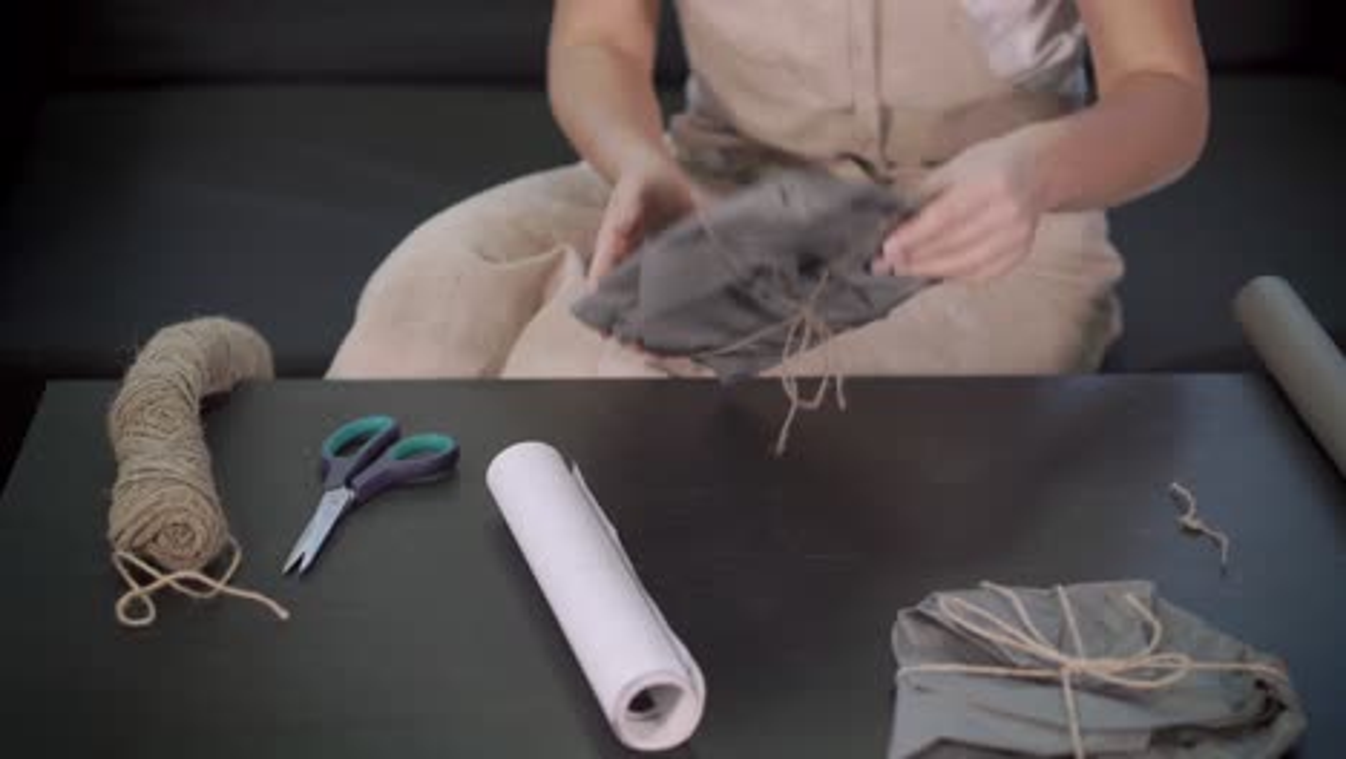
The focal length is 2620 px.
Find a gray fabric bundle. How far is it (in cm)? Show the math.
Pixel: (754, 274)
Opposite edges: (582, 320), (907, 214)
Size in the image = sqrt((907 - 582)**2 + (320 - 214)**2) = 342 px
Real size ~ 22.8 cm
Depth = focal length * real size / size in the image = 2620 * 22.8 / 342 = 174.7 cm
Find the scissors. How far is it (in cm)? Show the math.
Pixel: (366, 475)
Opposite edges: (283, 570), (432, 432)
Size in the image = sqrt((432 - 283)**2 + (570 - 432)**2) = 203 px
Real size ~ 13.8 cm
Depth = focal length * real size / size in the image = 2620 * 13.8 / 203 = 178.1 cm
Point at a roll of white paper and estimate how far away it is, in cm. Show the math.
Pixel: (599, 599)
Opposite edges: (510, 447), (680, 743)
Size in the image = sqrt((680 - 510)**2 + (743 - 447)**2) = 341 px
Real size ~ 20.9 cm
Depth = focal length * real size / size in the image = 2620 * 20.9 / 341 = 160.6 cm
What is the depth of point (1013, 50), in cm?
212.3
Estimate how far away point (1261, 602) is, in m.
1.680
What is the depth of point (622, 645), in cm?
156.5
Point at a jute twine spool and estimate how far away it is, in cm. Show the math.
Pixel: (176, 467)
Opposite edges: (150, 622), (197, 320)
Size in the image = sqrt((197 - 150)**2 + (622 - 320)**2) = 306 px
Real size ~ 20.1 cm
Depth = focal length * real size / size in the image = 2620 * 20.1 / 306 = 172.1 cm
